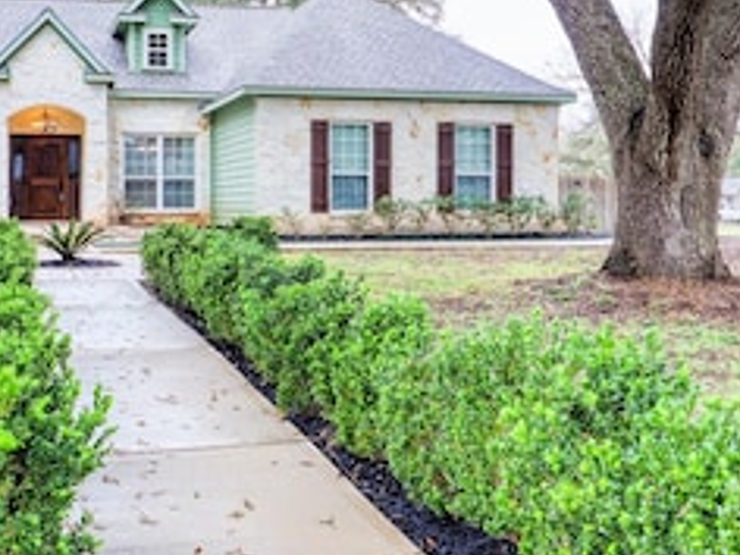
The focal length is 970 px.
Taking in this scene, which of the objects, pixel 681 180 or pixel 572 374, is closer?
pixel 572 374

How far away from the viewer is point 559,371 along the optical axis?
9.44 ft

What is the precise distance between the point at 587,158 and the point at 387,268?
3471cm

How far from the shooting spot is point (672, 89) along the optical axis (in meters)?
9.34

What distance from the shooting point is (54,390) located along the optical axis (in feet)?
9.28

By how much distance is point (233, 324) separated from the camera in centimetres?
685

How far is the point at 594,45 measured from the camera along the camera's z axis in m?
9.69

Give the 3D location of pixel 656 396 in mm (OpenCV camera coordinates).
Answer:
(772, 314, 2764)

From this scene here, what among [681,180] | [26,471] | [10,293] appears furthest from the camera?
[681,180]

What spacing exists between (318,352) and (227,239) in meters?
3.83

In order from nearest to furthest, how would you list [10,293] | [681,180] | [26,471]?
[26,471], [10,293], [681,180]

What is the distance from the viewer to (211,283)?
732cm

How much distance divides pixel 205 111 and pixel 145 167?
1707 millimetres

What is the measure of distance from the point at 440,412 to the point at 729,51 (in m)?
7.05

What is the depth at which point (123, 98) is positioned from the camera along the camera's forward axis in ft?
62.7

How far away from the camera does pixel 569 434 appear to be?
275 centimetres

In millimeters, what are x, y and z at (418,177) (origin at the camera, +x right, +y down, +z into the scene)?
(920, -2052, 19455)

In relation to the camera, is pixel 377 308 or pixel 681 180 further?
pixel 681 180

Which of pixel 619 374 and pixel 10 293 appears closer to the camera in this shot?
pixel 619 374

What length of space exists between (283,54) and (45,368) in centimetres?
1677

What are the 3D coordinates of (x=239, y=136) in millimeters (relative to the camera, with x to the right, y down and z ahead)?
(-2630, -2853, 19123)

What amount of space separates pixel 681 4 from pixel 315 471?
6.57 metres

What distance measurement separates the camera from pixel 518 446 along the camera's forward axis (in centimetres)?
281
